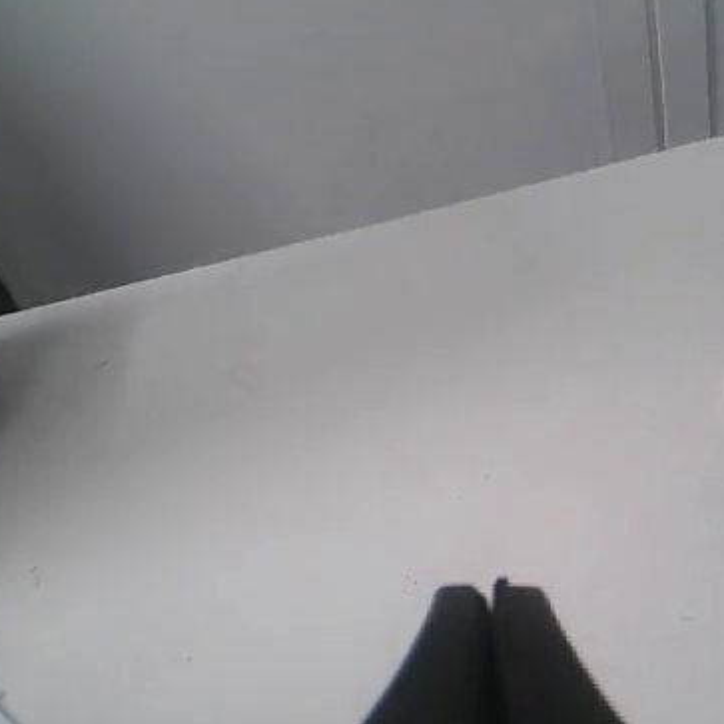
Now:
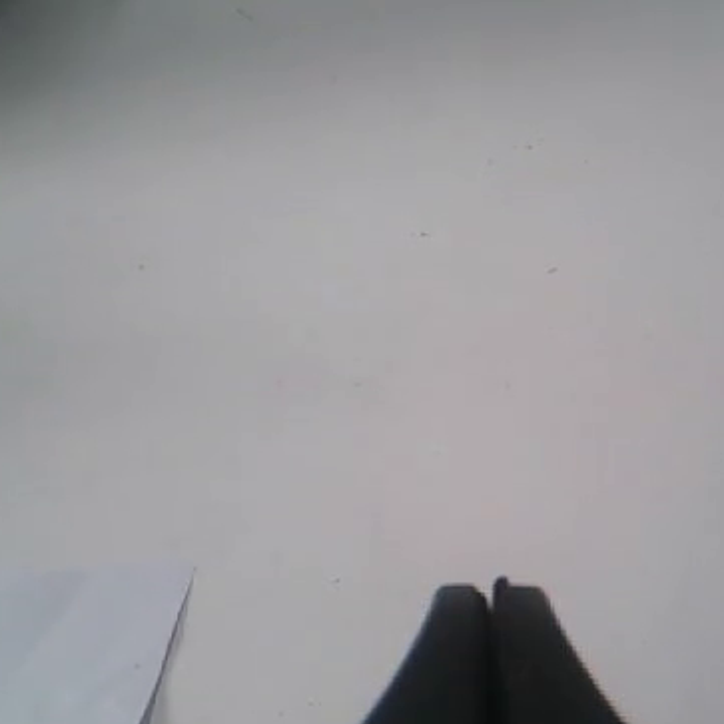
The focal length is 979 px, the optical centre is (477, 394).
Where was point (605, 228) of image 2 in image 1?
[560, 553]
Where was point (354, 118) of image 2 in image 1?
[338, 471]
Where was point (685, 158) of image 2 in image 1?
[613, 470]
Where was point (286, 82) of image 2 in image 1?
[276, 442]
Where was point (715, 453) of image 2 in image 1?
out of view
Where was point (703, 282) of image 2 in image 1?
[645, 597]
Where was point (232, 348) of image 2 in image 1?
out of view
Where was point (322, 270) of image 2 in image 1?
[337, 635]
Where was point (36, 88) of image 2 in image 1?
[68, 484]
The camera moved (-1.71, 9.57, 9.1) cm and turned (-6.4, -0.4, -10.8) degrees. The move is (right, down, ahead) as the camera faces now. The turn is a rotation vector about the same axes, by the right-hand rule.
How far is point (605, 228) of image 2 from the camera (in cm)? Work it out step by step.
In image 1: (560, 553)
Lens distortion: small
Corrected for the turn = (560, 553) rotated by (6.4, 0.4, 10.8) degrees = (545, 456)
Disparity in y = 456 - 228 = 228 px
Pixels from centre = 456 - 394 = 62 px
Depth = (focal length × move down - pixels from centre × move ahead) / disparity = (979 × 9.57 - 62 × 9.1) / 228 = (9369.03 - 564.2) / 228 = 8804.83 / 228 = 38.6 cm
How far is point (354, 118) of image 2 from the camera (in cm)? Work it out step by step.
In image 1: (338, 471)
Lens distortion: small
Corrected for the turn = (338, 471) rotated by (6.4, 0.4, 10.8) degrees = (343, 335)
Disparity in y = 335 - 118 = 217 px
Pixels from centre = 335 - 394 = -59 px
Depth = (focal length × move down - pixels from centre × move ahead) / disparity = (979 × 9.57 - (-59) × 9.1) / 217 = (9369.03 - (-536.9)) / 217 = 9905.93 / 217 = 45.6 cm
